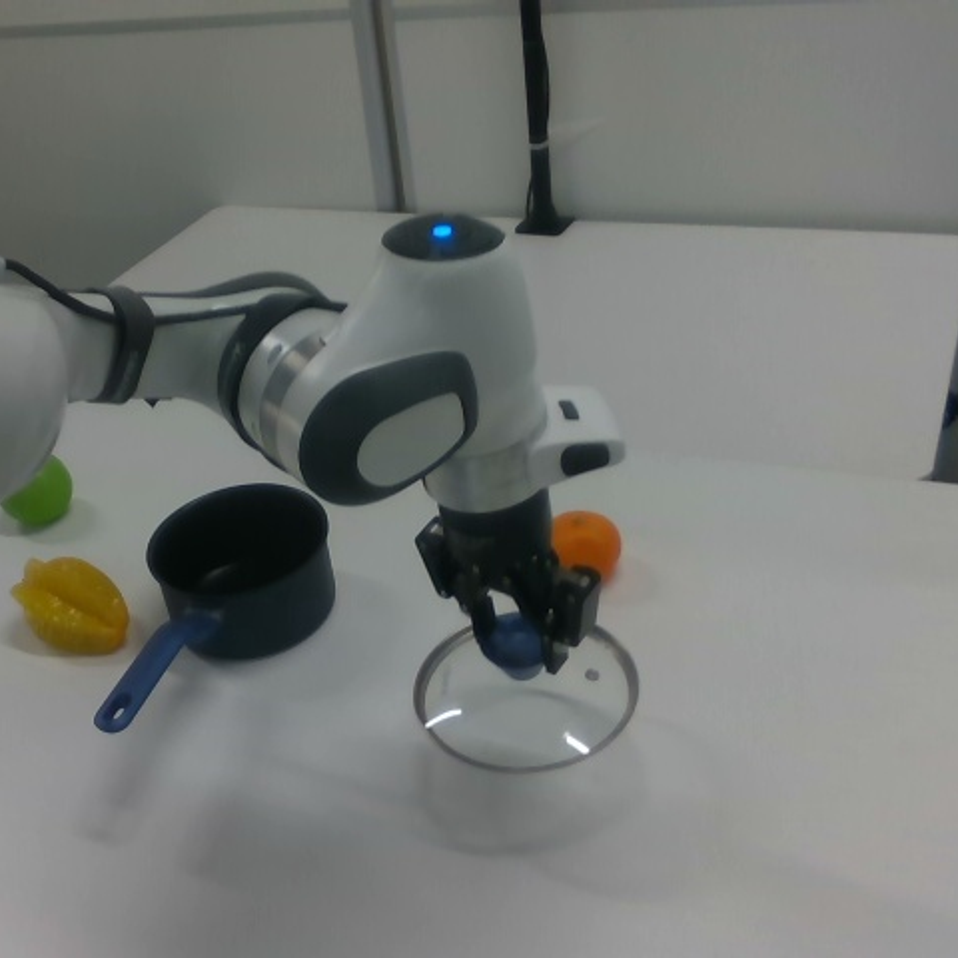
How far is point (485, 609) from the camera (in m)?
0.906
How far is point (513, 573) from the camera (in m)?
0.827
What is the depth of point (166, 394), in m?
0.727
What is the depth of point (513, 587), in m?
0.826
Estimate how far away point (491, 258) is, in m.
0.668
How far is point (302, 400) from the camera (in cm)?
65.9
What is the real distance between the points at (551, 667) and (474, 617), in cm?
6.8
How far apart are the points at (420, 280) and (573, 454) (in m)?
0.166
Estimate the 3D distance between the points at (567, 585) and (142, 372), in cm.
31.7
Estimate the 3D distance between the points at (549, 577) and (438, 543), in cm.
9.7
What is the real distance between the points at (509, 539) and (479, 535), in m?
0.020
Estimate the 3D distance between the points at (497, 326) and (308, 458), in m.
0.131
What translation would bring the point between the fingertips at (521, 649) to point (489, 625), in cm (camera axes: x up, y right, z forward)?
1.7, -2.3, 1.1
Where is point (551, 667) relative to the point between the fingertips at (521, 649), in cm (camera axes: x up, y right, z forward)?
-0.9, 1.8, -3.1
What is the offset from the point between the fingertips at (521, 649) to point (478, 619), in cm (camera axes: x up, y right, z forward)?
2.3, -3.3, -0.6
